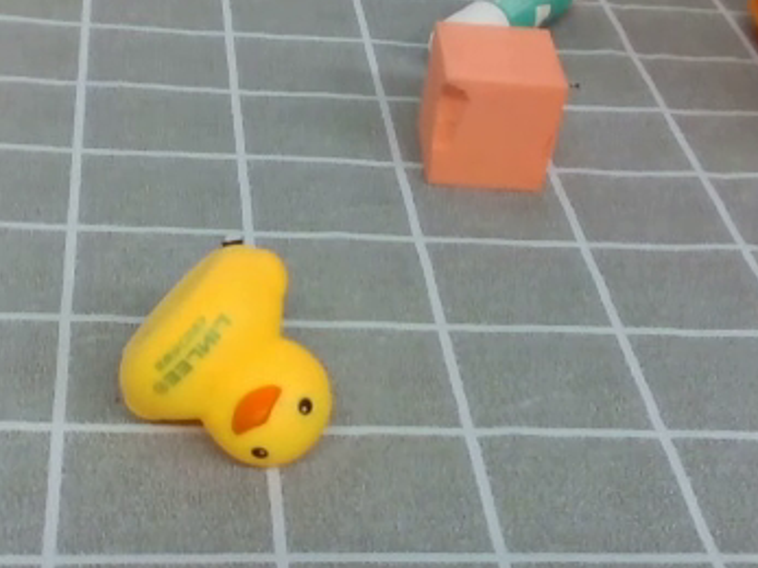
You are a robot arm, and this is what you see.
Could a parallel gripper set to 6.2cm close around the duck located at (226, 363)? yes
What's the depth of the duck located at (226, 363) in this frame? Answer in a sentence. From the lens, the duck located at (226, 363) is about 0.293m away.
